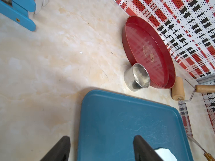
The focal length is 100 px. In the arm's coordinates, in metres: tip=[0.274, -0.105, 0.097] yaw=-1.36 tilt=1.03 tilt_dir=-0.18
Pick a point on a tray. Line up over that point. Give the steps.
Tray: at (111, 113)
Spot straight below the gripper: (73, 139)
Offset right in the image ≈ 0.076 m
Offset up in the image ≈ 0.046 m
Image right, in the arm's axes = (cos(yaw), sin(yaw)) = (cos(-1.36), sin(-1.36)) = (0.209, -0.978)
Image up, in the arm's axes = (-sin(yaw), cos(yaw)) = (0.978, 0.209)
Move = offset right * image right + offset up * image up = 0.076 * (0.209, -0.978) + 0.046 * (0.978, 0.209) = (0.061, -0.065) m
New position = tip + move = (0.274, -0.105) + (0.061, -0.065) = (0.335, -0.170) m
Distance to move = sqrt(0.061^2 + (-0.065)^2) = 0.089 m
Lined up to begin with (within 0.02 m)? 0.089 >= 0.02, so no
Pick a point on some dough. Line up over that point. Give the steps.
Dough: at (168, 160)
Spot straight below the gripper: (73, 139)
Offset right in the image ≈ 0.261 m
Offset up in the image ≈ -0.051 m
Image right, in the arm's axes = (cos(yaw), sin(yaw)) = (cos(-1.36), sin(-1.36)) = (0.209, -0.978)
Image up, in the arm's axes = (-sin(yaw), cos(yaw)) = (0.978, 0.209)
Move = offset right * image right + offset up * image up = 0.261 * (0.209, -0.978) + (-0.051) * (0.978, 0.209) = (0.005, -0.266) m
New position = tip + move = (0.274, -0.105) + (0.005, -0.266) = (0.279, -0.371) m
Distance to move = sqrt(0.005^2 + (-0.266)^2) = 0.266 m
Lined up to begin with (within 0.02 m)? 0.266 >= 0.02, so no
